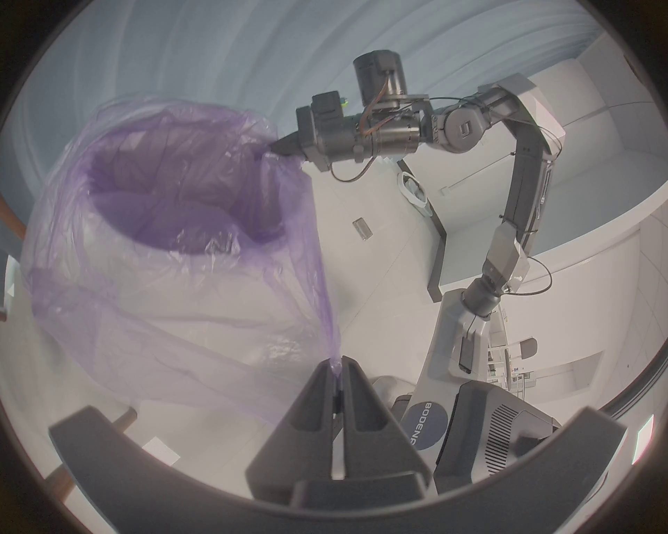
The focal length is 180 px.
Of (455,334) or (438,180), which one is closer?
(455,334)

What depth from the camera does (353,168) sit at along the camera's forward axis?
1098 millimetres

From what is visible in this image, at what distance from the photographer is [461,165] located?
1.493m

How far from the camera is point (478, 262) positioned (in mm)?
1105

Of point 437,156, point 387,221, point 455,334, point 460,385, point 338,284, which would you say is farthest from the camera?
point 437,156

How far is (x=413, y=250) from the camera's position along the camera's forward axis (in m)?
1.289

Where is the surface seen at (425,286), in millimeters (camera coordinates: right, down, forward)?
(680, 140, 1247)

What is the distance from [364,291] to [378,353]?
27.8 cm

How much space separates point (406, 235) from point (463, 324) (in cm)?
105.3

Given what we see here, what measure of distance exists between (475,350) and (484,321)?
0.086 meters

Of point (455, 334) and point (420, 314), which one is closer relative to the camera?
point (455, 334)

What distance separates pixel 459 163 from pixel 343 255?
1.804 metres

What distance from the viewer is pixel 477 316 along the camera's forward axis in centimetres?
33.8

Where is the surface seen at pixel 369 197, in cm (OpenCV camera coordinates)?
(22.9, -45.5, 110.7)

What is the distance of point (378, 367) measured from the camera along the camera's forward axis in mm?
696

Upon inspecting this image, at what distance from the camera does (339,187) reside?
926mm

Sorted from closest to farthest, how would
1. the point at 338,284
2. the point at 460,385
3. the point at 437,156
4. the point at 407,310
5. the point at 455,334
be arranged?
the point at 460,385 < the point at 455,334 < the point at 338,284 < the point at 407,310 < the point at 437,156

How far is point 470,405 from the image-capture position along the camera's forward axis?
16.5cm

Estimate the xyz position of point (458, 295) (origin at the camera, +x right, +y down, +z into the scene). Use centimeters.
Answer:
(30.9, 6.8, 39.1)

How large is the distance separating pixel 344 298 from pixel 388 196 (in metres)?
0.984

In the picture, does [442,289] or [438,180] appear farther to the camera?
[438,180]

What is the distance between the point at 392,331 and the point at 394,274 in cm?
32.8

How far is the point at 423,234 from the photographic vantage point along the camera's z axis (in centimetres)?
155.6
